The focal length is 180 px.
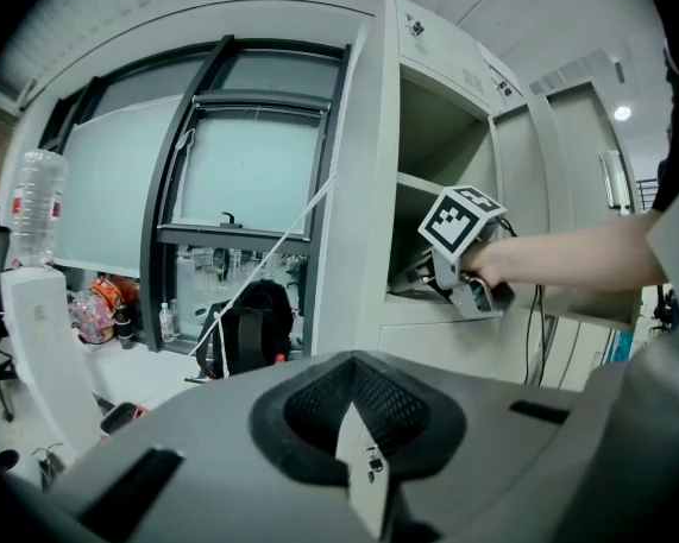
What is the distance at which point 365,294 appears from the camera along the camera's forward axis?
21.6 centimetres

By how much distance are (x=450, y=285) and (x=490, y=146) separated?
371 mm

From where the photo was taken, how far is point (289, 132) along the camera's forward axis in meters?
0.857

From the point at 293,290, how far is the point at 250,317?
377mm

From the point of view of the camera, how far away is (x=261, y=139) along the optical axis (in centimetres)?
83.4

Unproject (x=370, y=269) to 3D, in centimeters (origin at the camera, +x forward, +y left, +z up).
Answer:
(21.4, -3.7, 0.3)

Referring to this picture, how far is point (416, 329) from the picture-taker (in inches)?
9.30

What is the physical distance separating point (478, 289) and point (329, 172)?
86.2 cm

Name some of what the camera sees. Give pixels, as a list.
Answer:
- locker [354,176]

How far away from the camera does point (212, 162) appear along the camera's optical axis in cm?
79.5

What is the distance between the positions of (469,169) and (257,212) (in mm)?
929

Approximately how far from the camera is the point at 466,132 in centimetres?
33.7

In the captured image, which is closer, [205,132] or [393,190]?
[393,190]

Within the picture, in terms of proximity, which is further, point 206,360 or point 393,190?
point 206,360

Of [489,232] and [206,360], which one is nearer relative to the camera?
[489,232]

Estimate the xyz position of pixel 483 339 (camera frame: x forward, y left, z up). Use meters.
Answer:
(0.273, -0.272, -0.133)

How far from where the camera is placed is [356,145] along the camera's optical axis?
318 mm

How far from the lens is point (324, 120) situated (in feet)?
2.743
